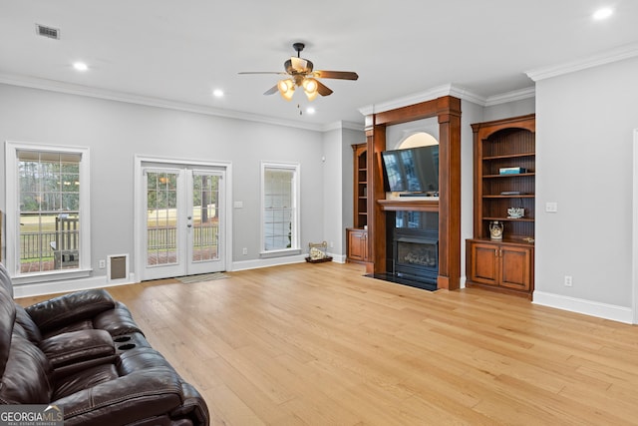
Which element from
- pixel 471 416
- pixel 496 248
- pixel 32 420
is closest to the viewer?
pixel 32 420

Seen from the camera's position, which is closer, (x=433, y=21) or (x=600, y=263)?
(x=433, y=21)

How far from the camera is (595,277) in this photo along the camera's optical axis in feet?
14.2

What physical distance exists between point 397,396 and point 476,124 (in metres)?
4.65

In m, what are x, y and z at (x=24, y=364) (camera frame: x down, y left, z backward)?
(0.58, 1.14, -1.42)

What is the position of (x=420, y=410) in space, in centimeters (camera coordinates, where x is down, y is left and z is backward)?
(129, -66, -241)

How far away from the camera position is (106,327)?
8.04 feet

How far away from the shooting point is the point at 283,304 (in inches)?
191

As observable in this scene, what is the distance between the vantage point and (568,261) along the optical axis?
14.9ft

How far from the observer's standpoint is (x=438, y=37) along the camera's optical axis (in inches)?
153

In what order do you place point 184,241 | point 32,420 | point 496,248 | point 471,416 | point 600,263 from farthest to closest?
point 184,241 → point 496,248 → point 600,263 → point 471,416 → point 32,420

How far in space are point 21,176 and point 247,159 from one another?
3510mm

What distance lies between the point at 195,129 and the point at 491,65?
4.83 meters

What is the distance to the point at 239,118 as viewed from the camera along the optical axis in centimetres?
713

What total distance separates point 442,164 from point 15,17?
5.34m

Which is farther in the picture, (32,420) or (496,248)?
(496,248)

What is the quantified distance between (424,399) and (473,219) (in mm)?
4033

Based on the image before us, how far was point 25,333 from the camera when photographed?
6.49ft

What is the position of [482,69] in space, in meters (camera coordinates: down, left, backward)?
(-1.87, -2.13, -4.80)

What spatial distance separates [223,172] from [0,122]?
3.23 meters

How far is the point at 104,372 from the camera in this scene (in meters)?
1.83

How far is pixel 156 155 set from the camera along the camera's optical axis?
6.20 metres

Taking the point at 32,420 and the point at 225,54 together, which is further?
the point at 225,54
